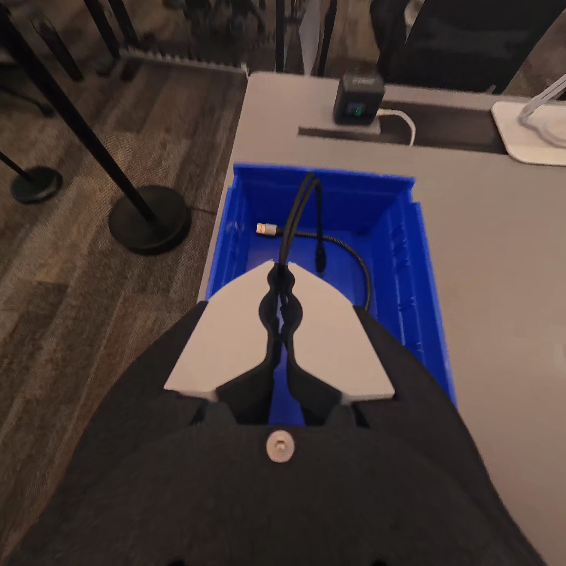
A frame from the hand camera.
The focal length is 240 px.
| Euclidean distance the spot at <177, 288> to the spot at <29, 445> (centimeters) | 75 |
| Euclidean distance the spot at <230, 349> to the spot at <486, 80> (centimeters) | 159 |
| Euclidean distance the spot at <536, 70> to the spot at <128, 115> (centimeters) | 303 |
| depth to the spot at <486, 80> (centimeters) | 103 |
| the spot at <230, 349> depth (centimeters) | 8 |
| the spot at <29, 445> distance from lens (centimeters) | 87 |
